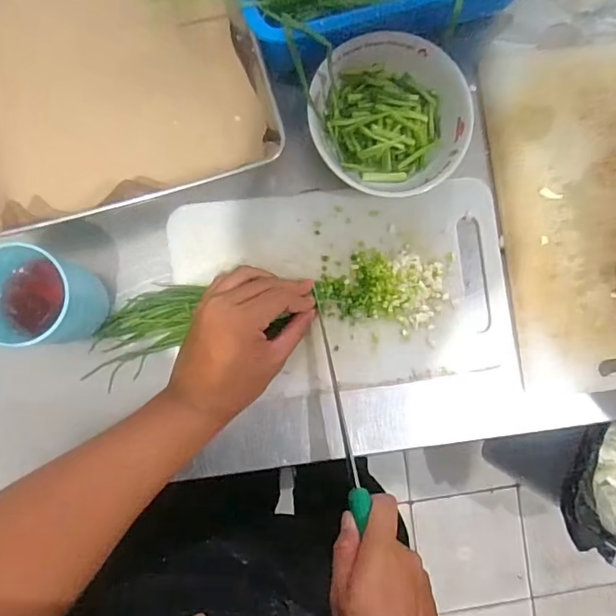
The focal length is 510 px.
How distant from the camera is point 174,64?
1.645ft

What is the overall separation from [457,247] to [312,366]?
0.618 feet

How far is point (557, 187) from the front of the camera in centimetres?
51.6

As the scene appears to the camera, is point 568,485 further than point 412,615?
Yes

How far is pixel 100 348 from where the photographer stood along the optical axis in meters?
0.481

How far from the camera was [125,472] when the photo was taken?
0.366m

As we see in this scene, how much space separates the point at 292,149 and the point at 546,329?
0.323 m

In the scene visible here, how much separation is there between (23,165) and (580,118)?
0.543 m

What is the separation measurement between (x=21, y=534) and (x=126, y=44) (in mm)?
441

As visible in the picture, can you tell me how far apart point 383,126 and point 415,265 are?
0.447 feet

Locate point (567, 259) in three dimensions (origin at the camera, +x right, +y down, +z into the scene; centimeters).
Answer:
(26.1, -4.9, 51.2)

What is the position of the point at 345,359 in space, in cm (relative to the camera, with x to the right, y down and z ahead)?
(3.7, 5.0, 50.0)

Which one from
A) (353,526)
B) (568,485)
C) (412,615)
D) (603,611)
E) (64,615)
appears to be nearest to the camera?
(64,615)

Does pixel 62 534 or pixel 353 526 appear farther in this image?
pixel 353 526

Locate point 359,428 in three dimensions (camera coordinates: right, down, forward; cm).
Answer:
(5.0, 11.8, 50.0)

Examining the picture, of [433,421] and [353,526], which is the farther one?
[433,421]

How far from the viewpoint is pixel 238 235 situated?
0.495m

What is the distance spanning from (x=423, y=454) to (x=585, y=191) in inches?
39.49

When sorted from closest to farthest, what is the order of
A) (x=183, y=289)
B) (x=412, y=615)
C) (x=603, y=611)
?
(x=412, y=615) < (x=183, y=289) < (x=603, y=611)

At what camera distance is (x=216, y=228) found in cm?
49.4

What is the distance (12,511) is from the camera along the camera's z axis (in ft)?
1.038

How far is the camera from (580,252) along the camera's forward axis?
1.679ft

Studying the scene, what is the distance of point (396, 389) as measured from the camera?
0.505 metres
